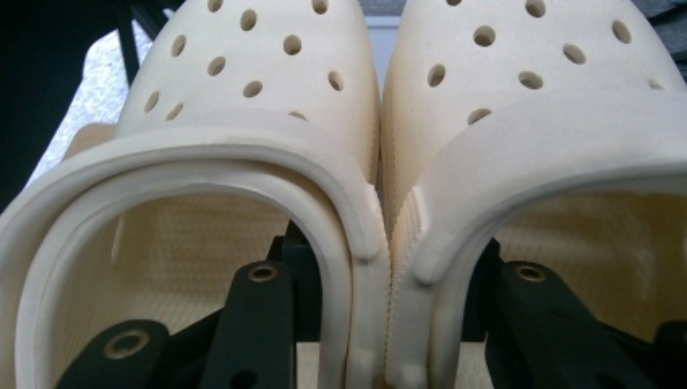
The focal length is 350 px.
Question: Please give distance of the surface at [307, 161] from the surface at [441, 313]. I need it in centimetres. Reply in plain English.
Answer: The straight-line distance between the surface at [307, 161] and the surface at [441, 313] is 4 centimetres.

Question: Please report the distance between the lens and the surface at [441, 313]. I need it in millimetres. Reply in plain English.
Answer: Along the camera's viewing axis, the surface at [441, 313] is 69 millimetres out.

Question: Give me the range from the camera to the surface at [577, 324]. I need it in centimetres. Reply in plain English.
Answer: Seen from the camera, the surface at [577, 324] lies at a depth of 6 centimetres.

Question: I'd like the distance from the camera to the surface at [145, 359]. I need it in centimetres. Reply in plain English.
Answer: From the lens, the surface at [145, 359] is about 5 centimetres away.

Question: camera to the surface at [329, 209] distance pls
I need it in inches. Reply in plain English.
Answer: From where the picture was taken, the surface at [329, 209] is about 3 inches away.

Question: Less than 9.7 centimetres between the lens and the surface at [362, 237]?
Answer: Yes.

